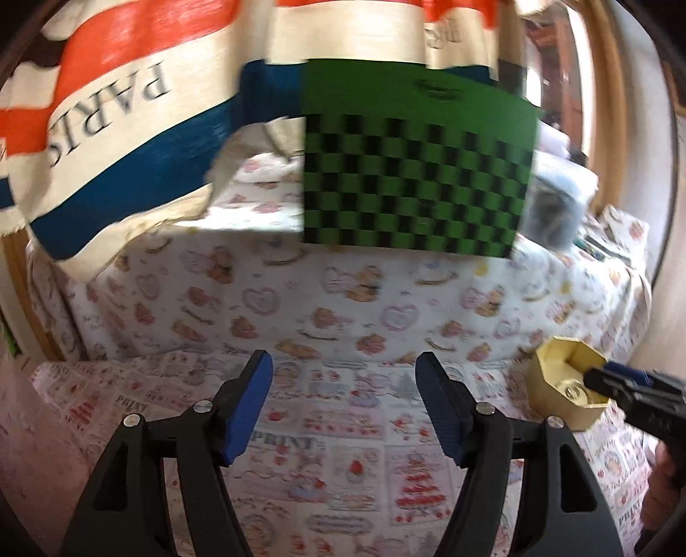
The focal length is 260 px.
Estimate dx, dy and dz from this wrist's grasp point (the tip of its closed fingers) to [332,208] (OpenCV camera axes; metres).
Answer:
(-0.006, -0.087, 0.042)

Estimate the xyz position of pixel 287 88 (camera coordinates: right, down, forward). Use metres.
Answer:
(-0.050, -0.184, 0.190)

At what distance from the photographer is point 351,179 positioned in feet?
0.528

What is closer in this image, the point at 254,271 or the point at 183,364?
the point at 254,271

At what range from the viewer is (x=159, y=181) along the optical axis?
0.558ft

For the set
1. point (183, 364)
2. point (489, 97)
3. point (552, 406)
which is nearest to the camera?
point (489, 97)

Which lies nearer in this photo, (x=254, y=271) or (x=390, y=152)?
(x=390, y=152)

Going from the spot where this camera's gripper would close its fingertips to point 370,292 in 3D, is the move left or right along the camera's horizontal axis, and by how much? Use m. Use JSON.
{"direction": "right", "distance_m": 0.026}

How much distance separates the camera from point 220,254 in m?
0.215

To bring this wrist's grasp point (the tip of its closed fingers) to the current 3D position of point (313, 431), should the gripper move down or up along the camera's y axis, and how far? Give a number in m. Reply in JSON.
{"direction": "down", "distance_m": 0.086}

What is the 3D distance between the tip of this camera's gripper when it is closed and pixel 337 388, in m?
0.125

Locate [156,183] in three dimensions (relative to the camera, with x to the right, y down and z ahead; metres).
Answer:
(-0.156, -0.087, 0.169)

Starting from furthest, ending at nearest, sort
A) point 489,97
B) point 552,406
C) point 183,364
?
point 183,364
point 552,406
point 489,97

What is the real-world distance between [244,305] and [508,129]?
26.8cm

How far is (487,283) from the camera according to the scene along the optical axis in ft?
0.735

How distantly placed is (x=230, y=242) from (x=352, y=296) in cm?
11.8

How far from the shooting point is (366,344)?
264 millimetres

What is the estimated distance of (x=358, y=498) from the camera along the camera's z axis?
14.5 cm

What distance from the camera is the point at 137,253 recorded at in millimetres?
210

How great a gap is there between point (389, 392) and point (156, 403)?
0.238m

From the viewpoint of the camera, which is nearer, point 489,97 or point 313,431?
point 489,97

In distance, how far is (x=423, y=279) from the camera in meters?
0.224

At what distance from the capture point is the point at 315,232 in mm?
183

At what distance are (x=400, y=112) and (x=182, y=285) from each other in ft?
0.792

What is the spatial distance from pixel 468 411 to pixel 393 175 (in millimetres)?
143

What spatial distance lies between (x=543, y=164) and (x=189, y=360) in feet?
1.469

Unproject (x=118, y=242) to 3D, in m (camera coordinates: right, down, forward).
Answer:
(-0.224, -0.044, 0.192)
